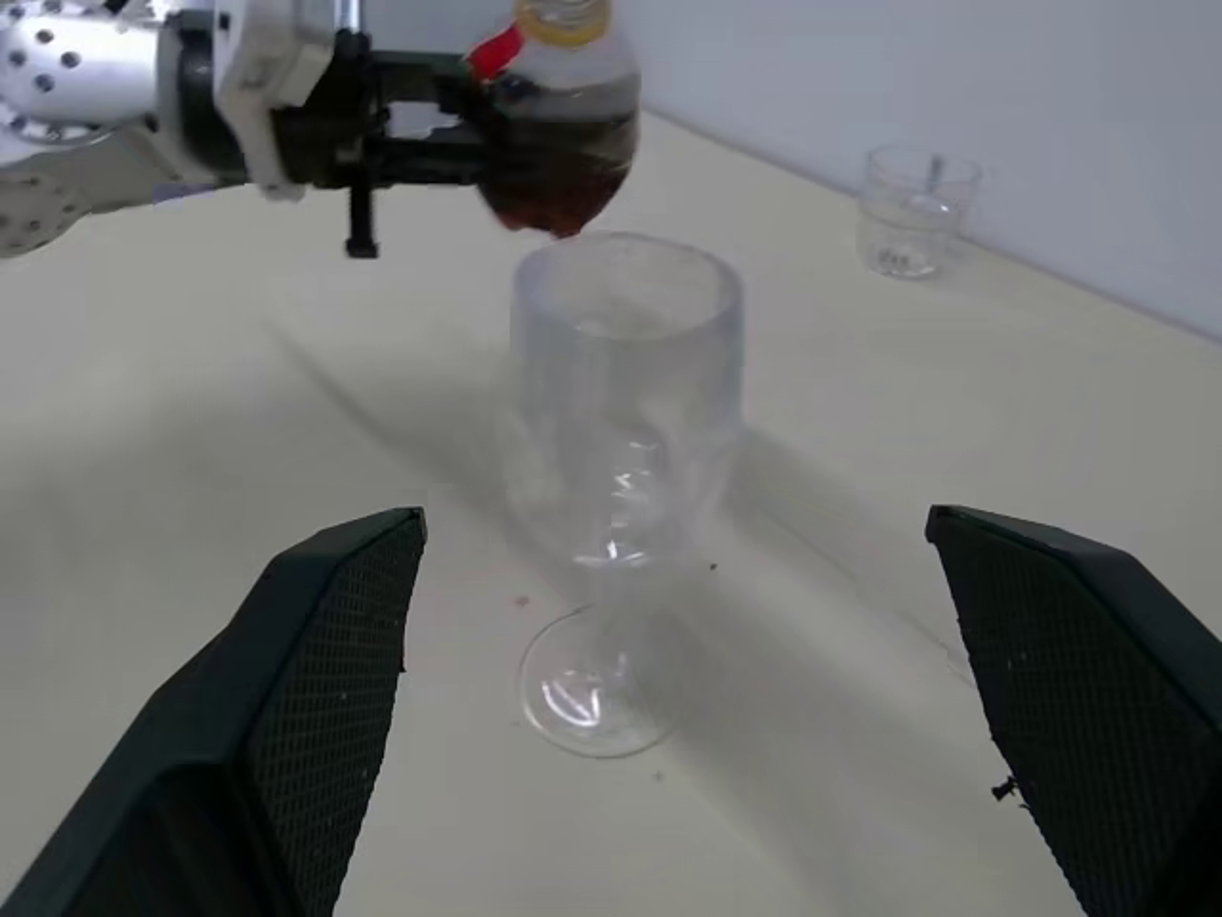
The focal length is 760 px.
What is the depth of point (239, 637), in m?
0.066
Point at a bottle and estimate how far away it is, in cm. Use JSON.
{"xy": [558, 75], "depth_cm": 26.3}
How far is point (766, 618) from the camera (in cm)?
33.3
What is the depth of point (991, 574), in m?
0.088
